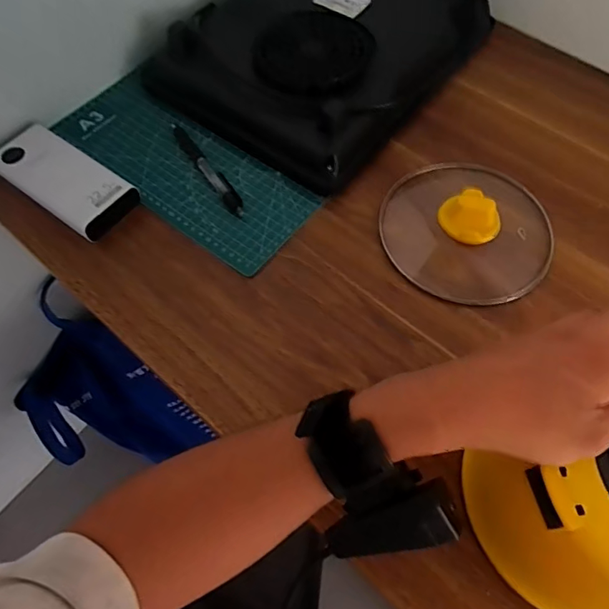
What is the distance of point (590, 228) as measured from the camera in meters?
0.47

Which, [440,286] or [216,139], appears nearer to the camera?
[440,286]

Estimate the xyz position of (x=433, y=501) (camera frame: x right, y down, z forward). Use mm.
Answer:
(67, 102, 254)

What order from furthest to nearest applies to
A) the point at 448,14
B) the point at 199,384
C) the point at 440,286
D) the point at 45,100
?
the point at 45,100, the point at 448,14, the point at 440,286, the point at 199,384

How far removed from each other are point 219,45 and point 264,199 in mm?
180

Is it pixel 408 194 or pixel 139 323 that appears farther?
pixel 408 194

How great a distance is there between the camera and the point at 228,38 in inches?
20.79

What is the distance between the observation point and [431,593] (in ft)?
1.09

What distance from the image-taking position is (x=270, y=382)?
15.82 inches

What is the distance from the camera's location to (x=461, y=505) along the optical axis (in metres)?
0.36

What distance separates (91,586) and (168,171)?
387mm

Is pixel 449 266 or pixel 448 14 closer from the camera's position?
pixel 449 266

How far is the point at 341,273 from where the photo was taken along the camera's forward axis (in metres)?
0.45

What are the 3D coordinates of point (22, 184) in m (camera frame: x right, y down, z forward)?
(-0.267, -0.114, 0.466)

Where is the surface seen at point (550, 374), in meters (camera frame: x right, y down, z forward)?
(0.123, 0.035, 0.246)

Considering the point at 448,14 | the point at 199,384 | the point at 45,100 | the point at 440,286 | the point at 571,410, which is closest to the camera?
the point at 571,410

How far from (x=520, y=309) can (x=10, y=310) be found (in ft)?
2.24

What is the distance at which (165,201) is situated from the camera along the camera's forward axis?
486 millimetres

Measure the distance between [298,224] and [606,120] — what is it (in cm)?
37.9

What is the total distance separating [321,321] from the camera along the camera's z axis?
0.42 meters

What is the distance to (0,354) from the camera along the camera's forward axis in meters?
0.77

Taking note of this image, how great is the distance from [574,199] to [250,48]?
370 mm

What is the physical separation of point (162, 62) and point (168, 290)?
0.28 meters
